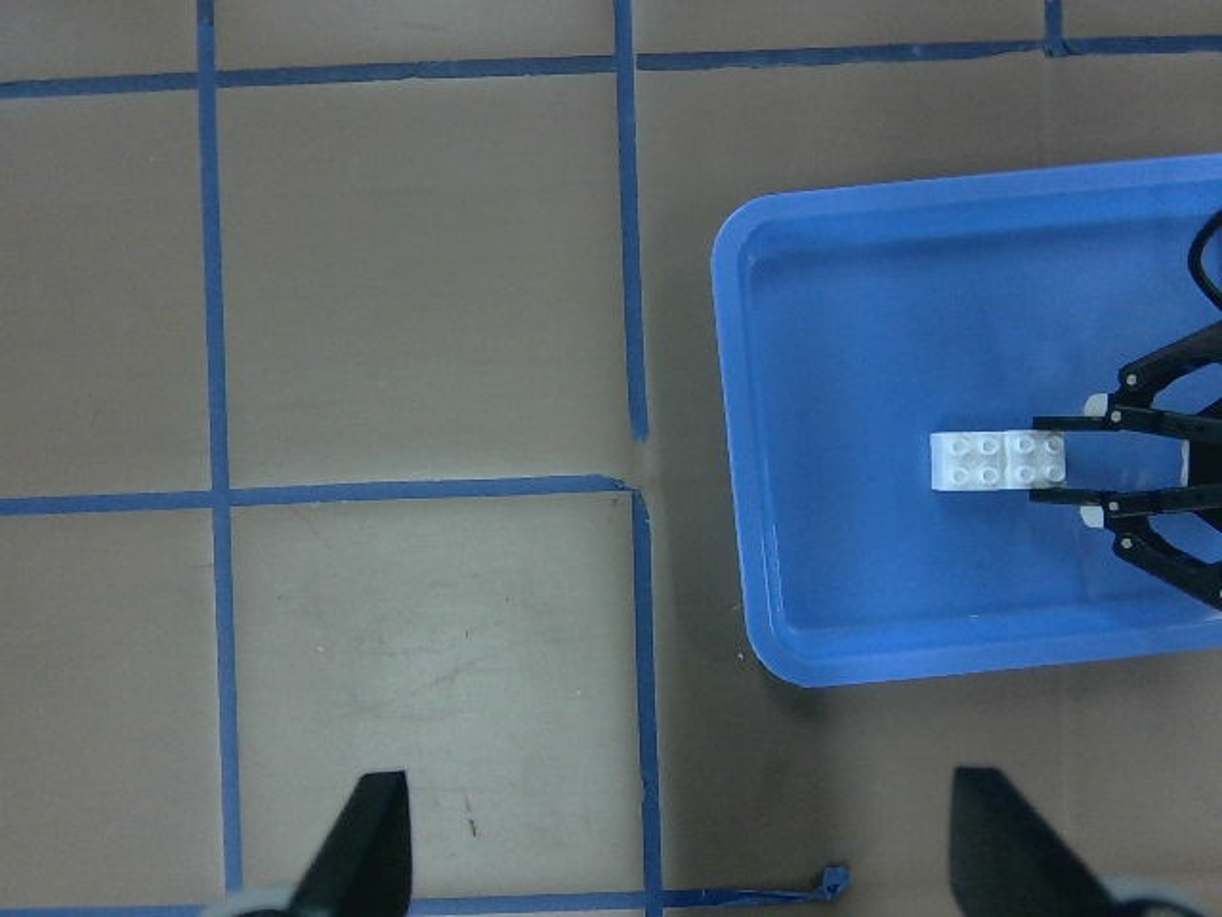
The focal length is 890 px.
Would panning the wrist camera slightly right bring the blue tray at x=892, y=314 nearer the image centre?
yes
Which side of the blue tray at x=892, y=314 do I nudge, right or left, so it ends up farther from the middle of the image?
left
